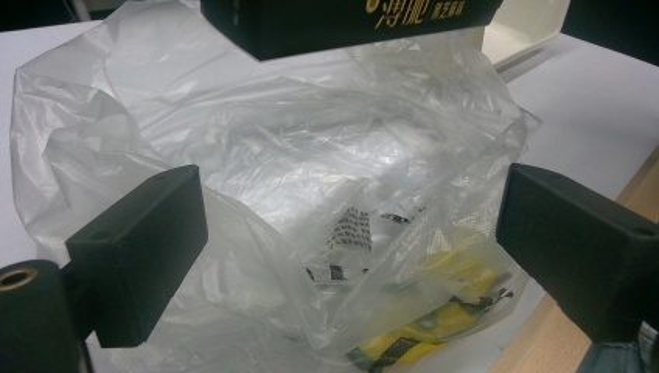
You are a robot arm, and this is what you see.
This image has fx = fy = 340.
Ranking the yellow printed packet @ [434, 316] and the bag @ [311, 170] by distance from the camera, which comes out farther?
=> The bag
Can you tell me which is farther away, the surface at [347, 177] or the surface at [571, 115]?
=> The surface at [571, 115]
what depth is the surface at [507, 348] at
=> 18.7 centimeters
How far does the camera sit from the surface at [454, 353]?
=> 17.7 centimeters
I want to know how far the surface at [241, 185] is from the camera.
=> 23.7 centimeters
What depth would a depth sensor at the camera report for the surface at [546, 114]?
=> 37.6 centimeters
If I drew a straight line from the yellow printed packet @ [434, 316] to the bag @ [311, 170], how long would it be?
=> 13.6 centimeters
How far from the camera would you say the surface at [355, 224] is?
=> 19.4 centimeters
